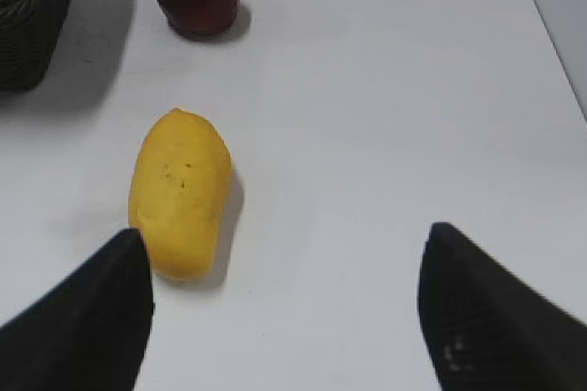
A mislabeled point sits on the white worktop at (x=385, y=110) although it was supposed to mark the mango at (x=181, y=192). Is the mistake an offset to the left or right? Right.
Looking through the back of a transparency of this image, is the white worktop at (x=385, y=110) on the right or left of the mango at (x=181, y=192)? Left.
